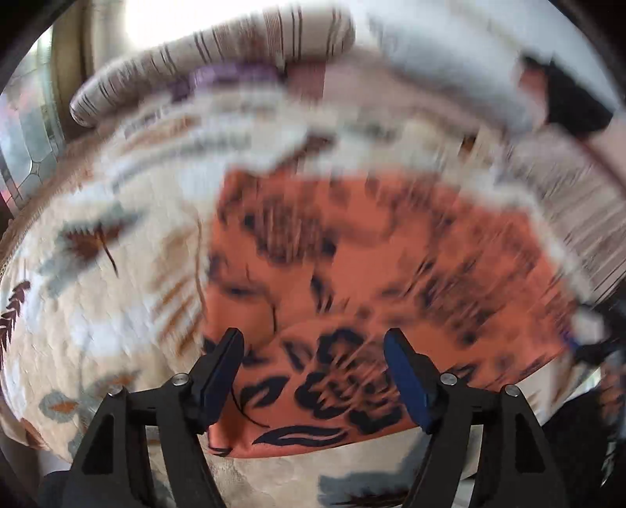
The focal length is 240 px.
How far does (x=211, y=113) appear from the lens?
0.386m

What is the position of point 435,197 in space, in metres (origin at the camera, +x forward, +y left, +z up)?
(0.272, -0.159, 0.091)

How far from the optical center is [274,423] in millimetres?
110

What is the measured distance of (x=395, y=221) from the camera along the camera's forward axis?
0.742ft

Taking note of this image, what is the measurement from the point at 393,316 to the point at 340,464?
0.365 feet

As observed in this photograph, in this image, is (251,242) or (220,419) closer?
(220,419)

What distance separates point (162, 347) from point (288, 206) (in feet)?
0.515

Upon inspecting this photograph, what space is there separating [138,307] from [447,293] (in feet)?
0.829

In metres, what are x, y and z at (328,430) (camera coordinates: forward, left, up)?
(0.111, -0.009, -0.090)

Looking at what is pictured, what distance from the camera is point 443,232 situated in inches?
9.11

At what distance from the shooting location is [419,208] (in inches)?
9.85

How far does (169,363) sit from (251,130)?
37.3 centimetres

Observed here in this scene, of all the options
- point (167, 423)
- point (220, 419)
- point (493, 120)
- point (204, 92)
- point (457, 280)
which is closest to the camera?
point (167, 423)

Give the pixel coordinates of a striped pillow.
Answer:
(195, 58)

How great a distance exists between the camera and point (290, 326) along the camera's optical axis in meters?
0.148

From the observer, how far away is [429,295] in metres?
0.177

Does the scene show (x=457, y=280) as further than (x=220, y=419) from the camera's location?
Yes

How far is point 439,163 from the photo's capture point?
15.76 inches
